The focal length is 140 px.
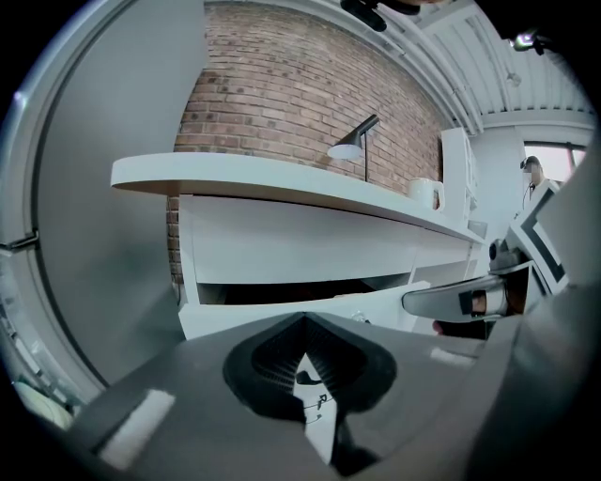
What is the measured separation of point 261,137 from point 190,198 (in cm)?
63.0

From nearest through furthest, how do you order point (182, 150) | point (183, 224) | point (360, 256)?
point (183, 224), point (360, 256), point (182, 150)

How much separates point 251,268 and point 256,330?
54 mm

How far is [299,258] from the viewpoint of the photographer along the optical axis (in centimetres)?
12.9

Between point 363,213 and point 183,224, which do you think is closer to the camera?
point 183,224

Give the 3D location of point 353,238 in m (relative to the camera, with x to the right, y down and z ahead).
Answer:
(0.054, -0.004, 0.144)

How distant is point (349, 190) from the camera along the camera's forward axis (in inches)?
2.66

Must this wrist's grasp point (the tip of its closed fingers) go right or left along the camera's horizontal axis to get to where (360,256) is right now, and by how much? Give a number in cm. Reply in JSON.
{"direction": "right", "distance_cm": 5.7}

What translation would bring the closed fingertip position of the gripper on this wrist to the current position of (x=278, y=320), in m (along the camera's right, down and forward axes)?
(-0.025, 0.004, -0.015)

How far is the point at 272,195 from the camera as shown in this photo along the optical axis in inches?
3.53

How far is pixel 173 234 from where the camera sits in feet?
1.632

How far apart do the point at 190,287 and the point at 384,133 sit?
119.2 cm

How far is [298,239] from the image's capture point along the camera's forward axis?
125 mm

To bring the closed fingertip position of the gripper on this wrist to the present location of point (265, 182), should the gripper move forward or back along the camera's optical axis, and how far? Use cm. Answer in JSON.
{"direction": "back", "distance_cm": 5.4}

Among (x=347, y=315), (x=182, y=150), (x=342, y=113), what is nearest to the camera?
(x=347, y=315)

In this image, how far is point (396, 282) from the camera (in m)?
0.228

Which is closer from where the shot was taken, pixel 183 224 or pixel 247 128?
pixel 183 224

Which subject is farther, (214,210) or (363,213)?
(363,213)

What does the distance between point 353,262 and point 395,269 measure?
3.37 inches

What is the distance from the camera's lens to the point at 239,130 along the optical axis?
0.500 m

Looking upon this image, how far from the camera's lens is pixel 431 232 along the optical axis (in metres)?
0.202

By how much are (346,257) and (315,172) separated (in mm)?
107

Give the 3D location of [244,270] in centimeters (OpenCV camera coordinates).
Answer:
(-5.0, 2.5, 11.6)

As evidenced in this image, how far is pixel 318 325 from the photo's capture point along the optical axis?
87mm

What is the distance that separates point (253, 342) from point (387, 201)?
11.0 cm

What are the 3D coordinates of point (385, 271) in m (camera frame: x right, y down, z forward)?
(0.112, 0.040, 0.174)

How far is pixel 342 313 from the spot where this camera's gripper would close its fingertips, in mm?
36
